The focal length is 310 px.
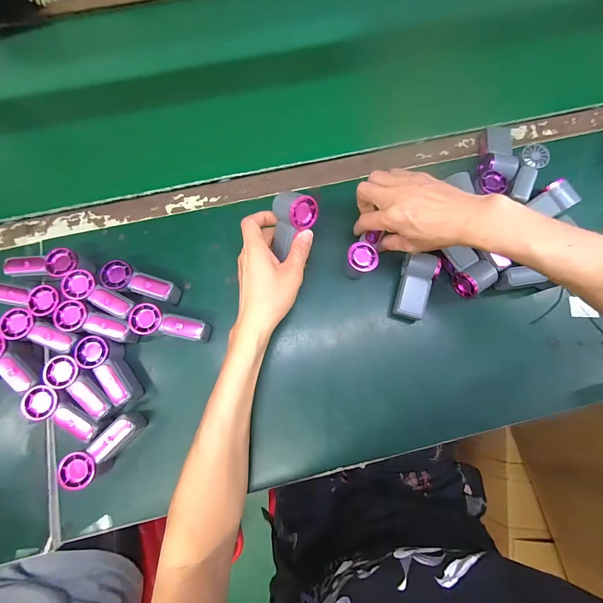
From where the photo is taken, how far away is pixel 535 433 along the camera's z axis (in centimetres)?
56.1

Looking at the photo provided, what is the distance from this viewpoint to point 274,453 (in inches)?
16.03

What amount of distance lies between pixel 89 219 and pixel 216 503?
1.400 ft

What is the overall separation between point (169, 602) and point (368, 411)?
275 millimetres

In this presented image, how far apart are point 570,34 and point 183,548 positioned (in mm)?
1536

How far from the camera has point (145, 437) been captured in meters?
0.400

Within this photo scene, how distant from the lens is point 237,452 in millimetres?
343

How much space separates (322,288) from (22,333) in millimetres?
385

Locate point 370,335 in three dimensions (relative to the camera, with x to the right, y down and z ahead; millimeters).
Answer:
(97, 47, 435)

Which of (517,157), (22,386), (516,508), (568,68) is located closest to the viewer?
(22,386)

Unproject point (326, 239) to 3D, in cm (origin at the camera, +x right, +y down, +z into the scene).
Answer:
(3.8, -9.5, 47.4)

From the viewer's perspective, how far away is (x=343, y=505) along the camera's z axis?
46.4cm

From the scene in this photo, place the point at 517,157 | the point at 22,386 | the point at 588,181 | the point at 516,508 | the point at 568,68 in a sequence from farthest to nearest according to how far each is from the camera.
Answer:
the point at 568,68, the point at 516,508, the point at 588,181, the point at 517,157, the point at 22,386

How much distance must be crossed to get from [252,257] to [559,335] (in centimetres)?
45.2

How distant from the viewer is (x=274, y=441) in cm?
41.0

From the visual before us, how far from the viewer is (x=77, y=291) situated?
1.293ft

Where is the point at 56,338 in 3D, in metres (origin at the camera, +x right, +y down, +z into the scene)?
(-0.301, 0.046, 0.383)

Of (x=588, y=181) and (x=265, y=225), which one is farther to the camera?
(x=588, y=181)

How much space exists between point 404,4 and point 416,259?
0.718m

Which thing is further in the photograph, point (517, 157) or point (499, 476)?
point (499, 476)

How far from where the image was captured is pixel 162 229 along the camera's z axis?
46.3 cm

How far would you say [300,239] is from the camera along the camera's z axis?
1.238 ft
